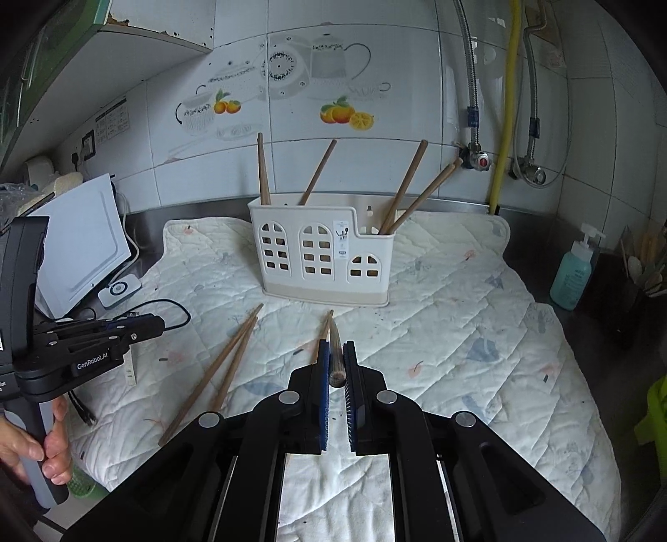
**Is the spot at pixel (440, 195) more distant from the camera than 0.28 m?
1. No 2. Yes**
2. Yes

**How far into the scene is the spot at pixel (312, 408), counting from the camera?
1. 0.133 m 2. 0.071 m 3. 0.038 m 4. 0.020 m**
2. 0.071 m

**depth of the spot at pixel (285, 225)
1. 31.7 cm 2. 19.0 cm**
1. 31.7 cm

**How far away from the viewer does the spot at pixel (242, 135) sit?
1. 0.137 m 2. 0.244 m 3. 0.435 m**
3. 0.435 m

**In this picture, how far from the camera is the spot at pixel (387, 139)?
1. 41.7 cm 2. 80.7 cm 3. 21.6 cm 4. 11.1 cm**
1. 41.7 cm

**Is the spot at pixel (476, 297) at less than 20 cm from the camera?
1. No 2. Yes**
1. No

